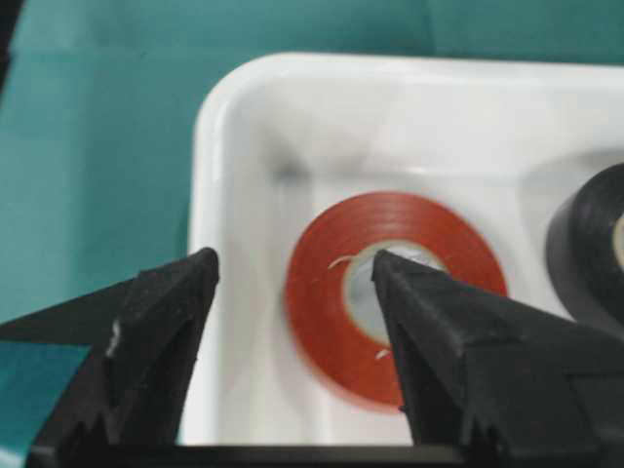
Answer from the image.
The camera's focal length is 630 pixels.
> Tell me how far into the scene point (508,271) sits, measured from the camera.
About 23.6 centimeters.
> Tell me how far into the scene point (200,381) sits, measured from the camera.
About 17.5 centimeters.
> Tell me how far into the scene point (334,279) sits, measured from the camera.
About 22.7 centimeters.
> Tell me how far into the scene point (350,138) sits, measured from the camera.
About 23.7 centimeters.
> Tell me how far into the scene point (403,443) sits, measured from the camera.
About 21.1 centimeters.
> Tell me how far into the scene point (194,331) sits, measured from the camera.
About 13.5 centimeters.
